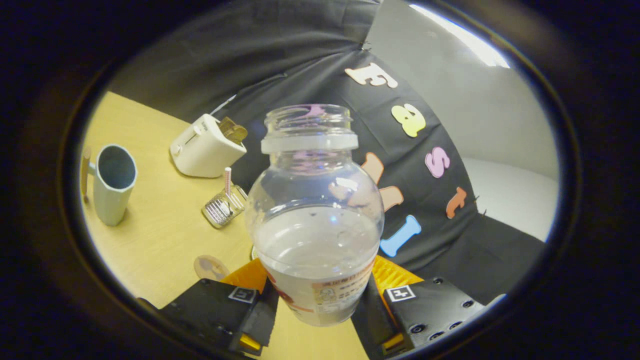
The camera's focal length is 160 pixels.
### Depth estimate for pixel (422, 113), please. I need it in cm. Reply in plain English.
Pixel (422, 113) sits 91.1 cm from the camera.

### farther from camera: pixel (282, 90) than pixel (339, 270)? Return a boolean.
True

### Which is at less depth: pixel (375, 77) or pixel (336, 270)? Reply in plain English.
Between pixel (375, 77) and pixel (336, 270), the one that comes first in depth is pixel (336, 270).

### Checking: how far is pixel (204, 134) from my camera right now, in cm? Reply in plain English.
The camera is separated from pixel (204, 134) by 30.3 cm.

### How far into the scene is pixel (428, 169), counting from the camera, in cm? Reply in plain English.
Along the camera's viewing axis, pixel (428, 169) is 87.0 cm out.

